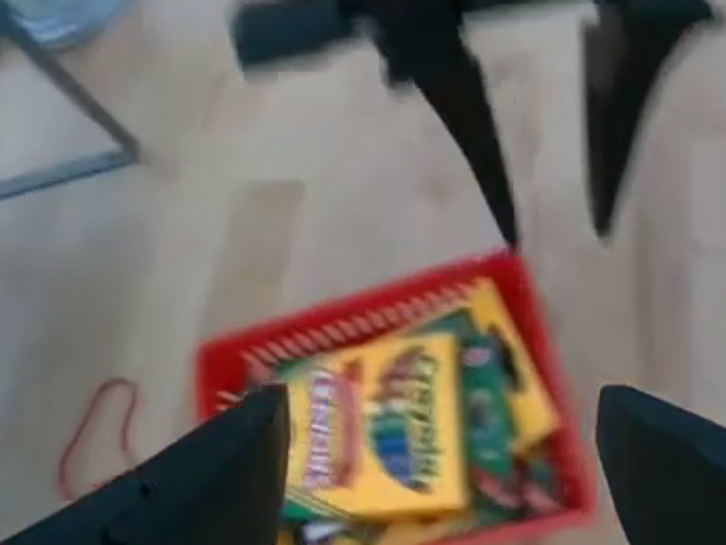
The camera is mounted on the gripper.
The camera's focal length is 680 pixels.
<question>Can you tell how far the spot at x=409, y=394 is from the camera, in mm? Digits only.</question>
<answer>273</answer>
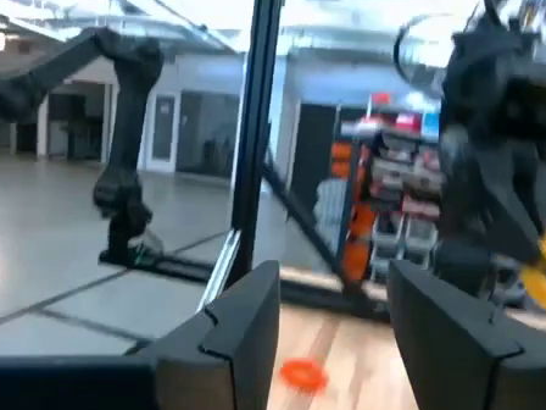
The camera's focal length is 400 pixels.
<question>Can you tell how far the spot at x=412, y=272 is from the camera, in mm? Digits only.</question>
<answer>92</answer>
